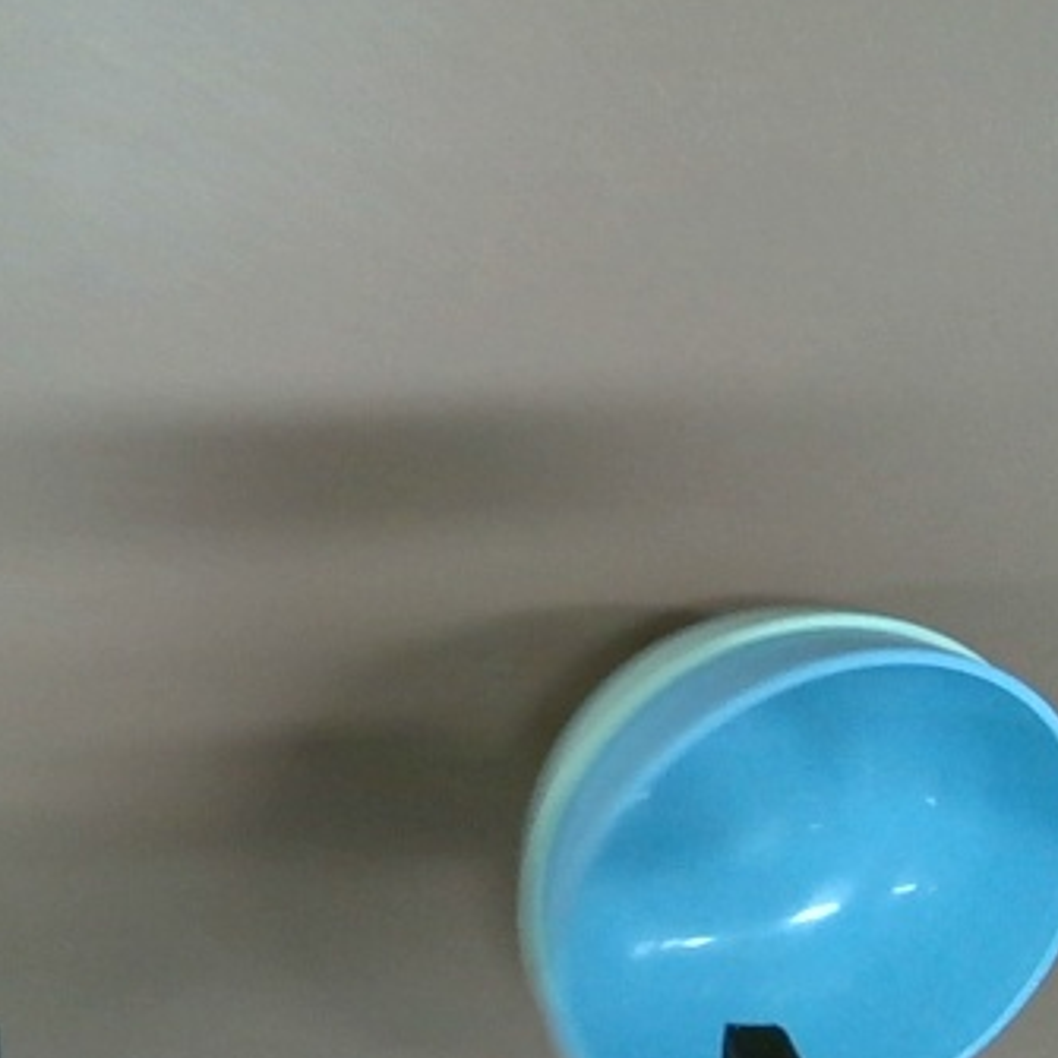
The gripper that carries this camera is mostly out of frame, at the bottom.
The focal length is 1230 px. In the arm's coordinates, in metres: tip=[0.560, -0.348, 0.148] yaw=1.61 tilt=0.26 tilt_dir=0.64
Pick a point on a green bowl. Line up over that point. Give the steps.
Green bowl: at (566, 762)
Going straight down, the gripper lands at: (308, 649)
Gap right in the image ≈ 0.059 m
Gap up in the image ≈ -0.020 m
Image right, in the arm's axes = (cos(yaw), sin(yaw)) = (cos(1.61), sin(1.61)) = (-0.039, 0.999)
Image up, in the arm's axes = (-sin(yaw), cos(yaw)) = (-0.999, -0.039)
Move = gap right · image right + gap up · image up = 0.059 · (-0.039, 0.999) + (-0.020) · (-0.999, -0.039) = (0.018, 0.060) m
Target = tip + move = (0.560, -0.348) + (0.018, 0.060) = (0.578, -0.288) m
Distance to move = √(0.018² + 0.060²) = 0.063 m
Already lined up (within 0.02 m)? 0.063 ≥ 0.02, so no
